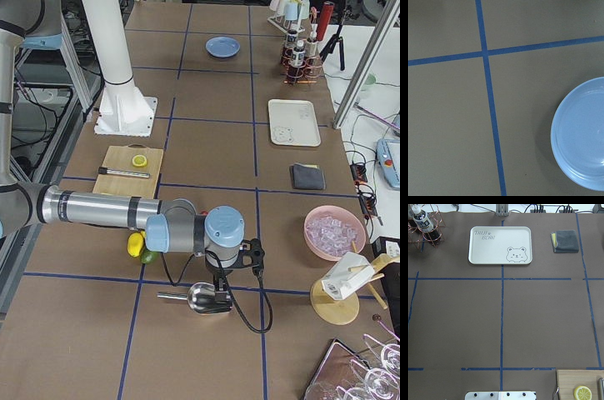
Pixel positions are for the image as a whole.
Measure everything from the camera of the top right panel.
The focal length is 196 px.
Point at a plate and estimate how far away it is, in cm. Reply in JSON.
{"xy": [590, 137], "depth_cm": 36.1}
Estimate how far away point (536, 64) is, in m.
0.353
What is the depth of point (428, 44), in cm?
34.3
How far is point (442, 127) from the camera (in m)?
0.350
